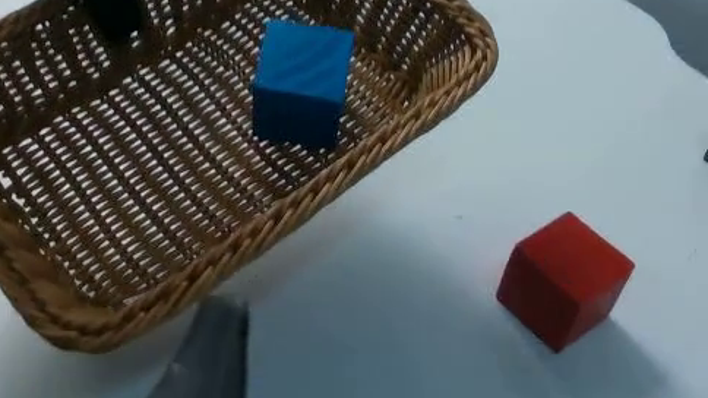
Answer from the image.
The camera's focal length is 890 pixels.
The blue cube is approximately 4.7 centimeters in width.
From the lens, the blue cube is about 45.4 centimeters away.
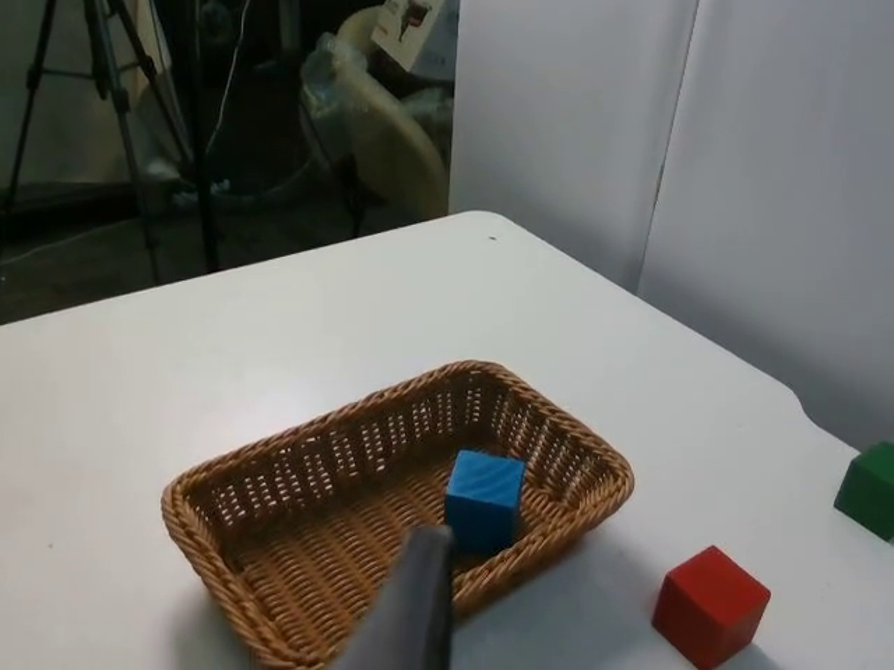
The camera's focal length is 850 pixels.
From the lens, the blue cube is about 58.1 centimeters away.
